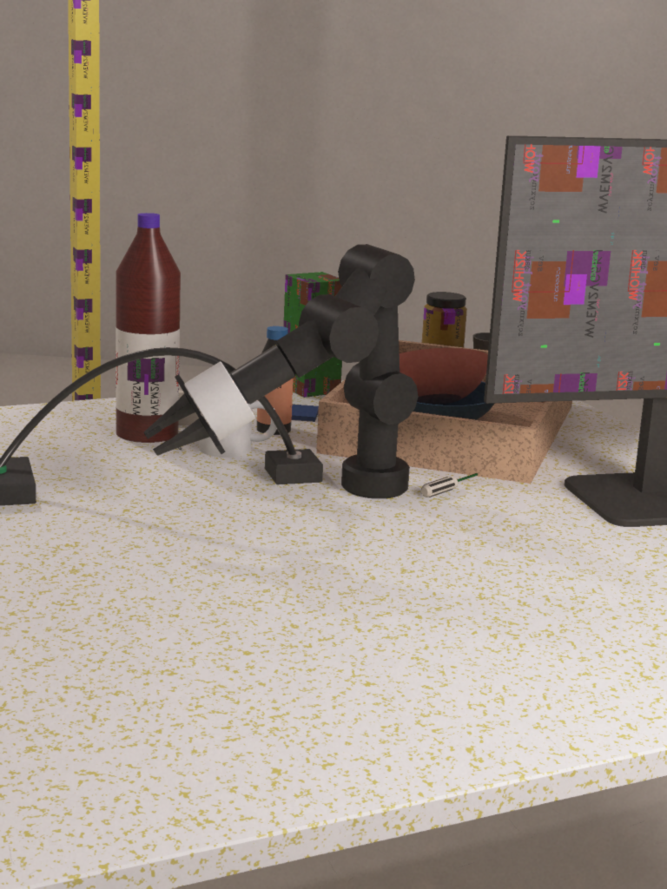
**Estimate the distance between the camera and the screwdriver at (442, 485). [centimetres] Round it. Digits only.**
179

**If I drew a straight line from the bottle at (147, 329) to the screwdriver at (442, 485), how long would it be in centimetres? Round it. Digits only.**
46

**Work out how far the bowl at (444, 372) is from the camera's viewpoint. [centimetres] Round it. Digits only.**
201

**need distance the spot at (267, 233) to the spot at (517, 251)
[centimetres] Round it. Digits only.**
328

**Report the depth value at the spot at (46, 340). [centimetres] Round it. Digits only.**
504

**Straight-line distance, the spot at (549, 289) to the bowl at (444, 372) in centimetres? Round it. Digits only.**
36

**Compute the depth of the bottle at (147, 329) in camera coordinates. [centimetres] Round it. Digits only.**
189

